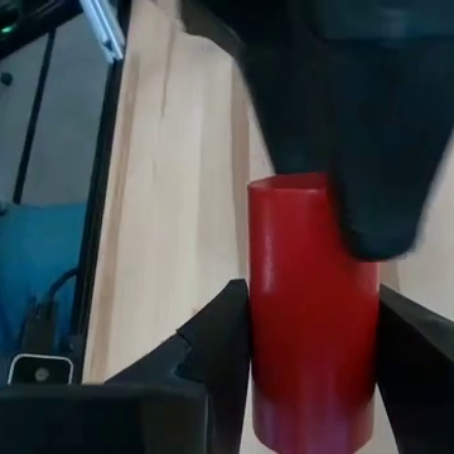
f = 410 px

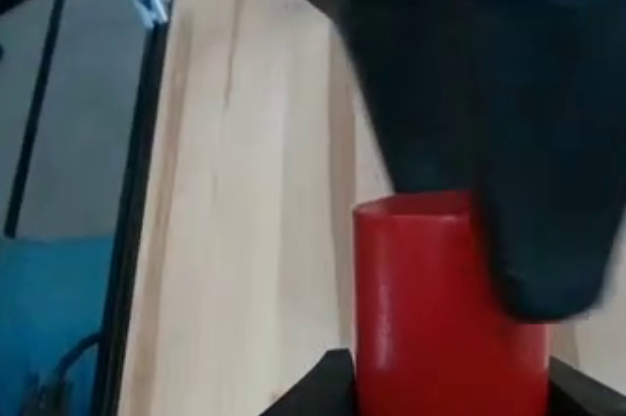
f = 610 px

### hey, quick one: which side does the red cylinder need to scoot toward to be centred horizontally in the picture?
left

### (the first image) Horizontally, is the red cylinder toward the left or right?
right

